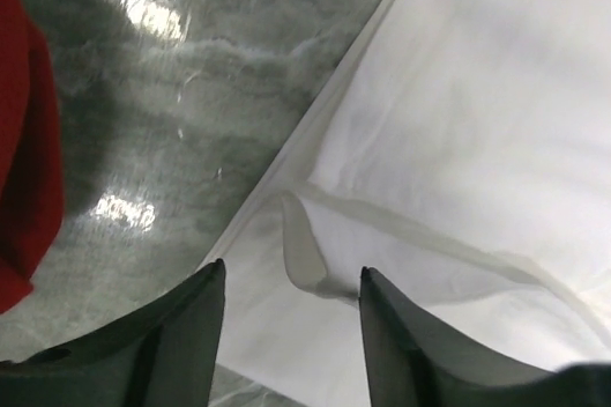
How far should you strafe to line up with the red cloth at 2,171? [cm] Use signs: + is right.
-5.8
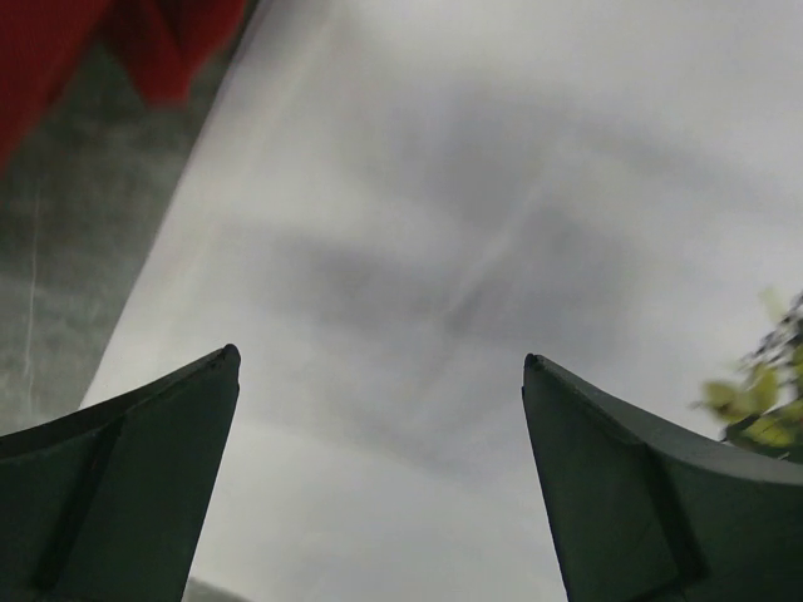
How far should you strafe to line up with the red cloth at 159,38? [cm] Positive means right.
-5.9
